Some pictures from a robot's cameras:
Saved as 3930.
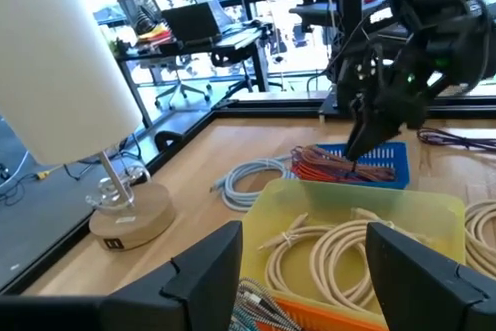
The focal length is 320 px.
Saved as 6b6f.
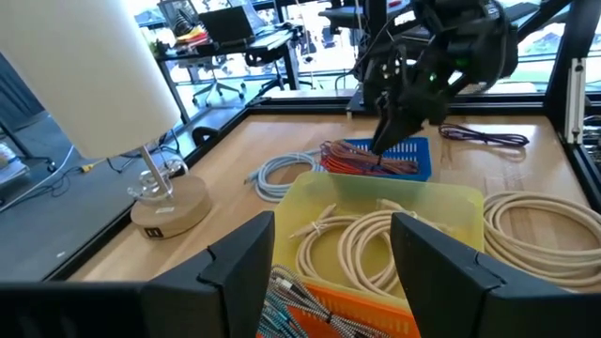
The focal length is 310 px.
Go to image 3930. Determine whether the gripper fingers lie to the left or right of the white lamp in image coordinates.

right

